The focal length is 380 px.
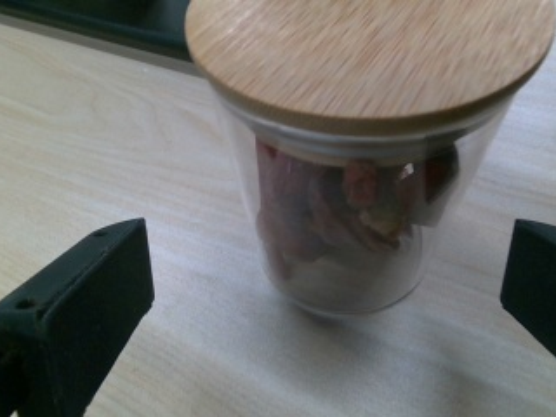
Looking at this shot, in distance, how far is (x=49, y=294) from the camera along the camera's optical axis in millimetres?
62

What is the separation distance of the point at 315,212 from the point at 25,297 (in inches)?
2.09

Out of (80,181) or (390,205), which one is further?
(80,181)

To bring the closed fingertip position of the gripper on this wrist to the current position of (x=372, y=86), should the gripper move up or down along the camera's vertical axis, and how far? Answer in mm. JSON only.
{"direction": "up", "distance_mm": 27}

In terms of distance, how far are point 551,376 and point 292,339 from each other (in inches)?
3.03

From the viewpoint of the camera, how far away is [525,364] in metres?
0.109

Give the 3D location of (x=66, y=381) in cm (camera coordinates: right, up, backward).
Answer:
(-3.4, -2.8, -6.2)

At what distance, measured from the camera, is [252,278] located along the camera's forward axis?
134 millimetres

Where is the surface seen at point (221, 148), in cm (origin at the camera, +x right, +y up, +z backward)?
(-2.5, 2.7, -17.2)

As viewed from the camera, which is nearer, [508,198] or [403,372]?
[403,372]

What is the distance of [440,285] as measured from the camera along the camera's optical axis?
0.412 feet

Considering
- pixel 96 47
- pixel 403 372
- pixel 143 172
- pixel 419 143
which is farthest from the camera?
pixel 96 47

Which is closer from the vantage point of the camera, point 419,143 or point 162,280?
point 419,143

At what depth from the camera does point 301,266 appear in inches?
4.05

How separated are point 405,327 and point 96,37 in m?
0.240

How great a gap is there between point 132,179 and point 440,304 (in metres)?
0.132

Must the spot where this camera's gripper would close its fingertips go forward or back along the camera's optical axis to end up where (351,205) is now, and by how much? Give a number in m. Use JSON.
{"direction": "back", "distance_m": 0.037}

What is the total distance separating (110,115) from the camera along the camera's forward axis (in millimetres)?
193

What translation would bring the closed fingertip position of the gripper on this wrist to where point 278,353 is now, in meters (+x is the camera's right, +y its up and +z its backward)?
(-0.012, -0.037, -0.006)

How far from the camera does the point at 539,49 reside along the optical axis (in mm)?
57

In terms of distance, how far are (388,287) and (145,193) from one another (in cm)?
10.6

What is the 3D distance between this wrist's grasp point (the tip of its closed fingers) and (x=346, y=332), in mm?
34

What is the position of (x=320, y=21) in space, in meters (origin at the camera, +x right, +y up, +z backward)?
(0.008, 0.034, -0.069)

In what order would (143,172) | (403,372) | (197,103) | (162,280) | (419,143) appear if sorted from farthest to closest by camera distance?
(197,103), (143,172), (162,280), (403,372), (419,143)

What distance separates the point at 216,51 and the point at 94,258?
0.145 feet

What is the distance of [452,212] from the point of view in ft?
0.465

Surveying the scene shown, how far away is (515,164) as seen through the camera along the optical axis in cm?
15.3
